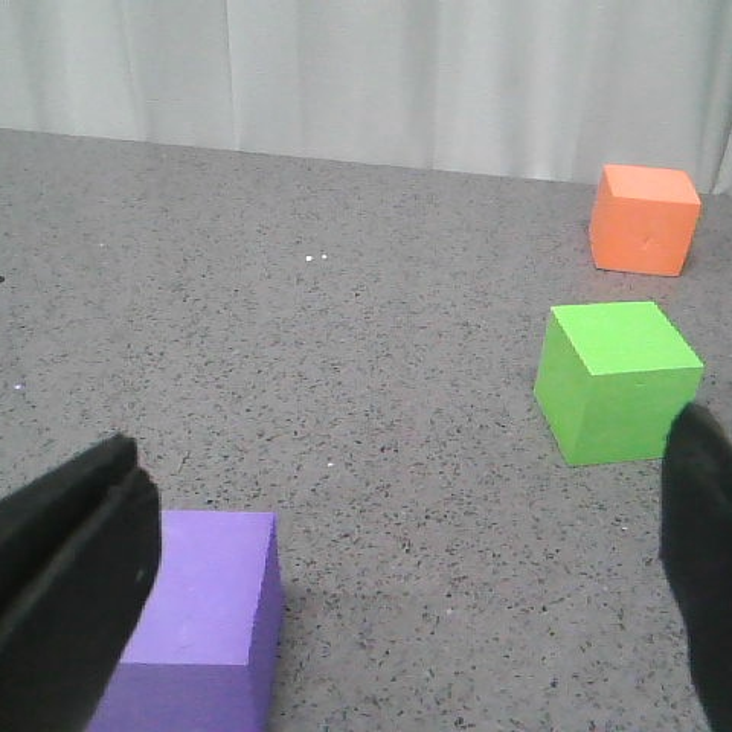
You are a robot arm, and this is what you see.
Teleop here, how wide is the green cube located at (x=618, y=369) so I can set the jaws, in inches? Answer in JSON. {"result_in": 3.6}
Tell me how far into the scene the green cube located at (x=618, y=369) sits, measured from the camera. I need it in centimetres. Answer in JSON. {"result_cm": 36.1}
